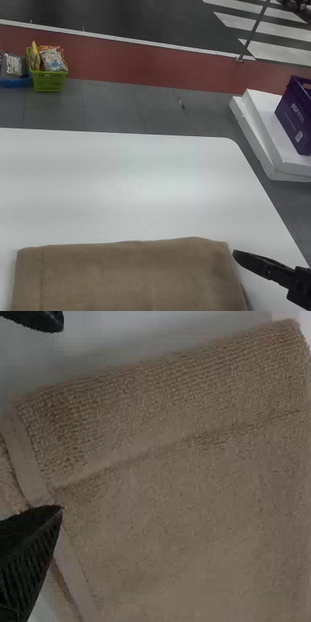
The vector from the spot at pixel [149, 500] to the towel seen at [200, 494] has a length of 3 cm.
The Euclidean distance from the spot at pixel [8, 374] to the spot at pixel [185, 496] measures 11 cm.
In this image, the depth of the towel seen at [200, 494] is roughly 26 cm.
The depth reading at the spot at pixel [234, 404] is 24 cm.
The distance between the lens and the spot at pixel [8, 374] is 22 cm.
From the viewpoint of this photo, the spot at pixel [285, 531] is 30 cm away.
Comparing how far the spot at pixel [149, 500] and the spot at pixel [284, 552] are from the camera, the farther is the spot at pixel [284, 552].
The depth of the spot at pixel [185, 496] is 26 cm.
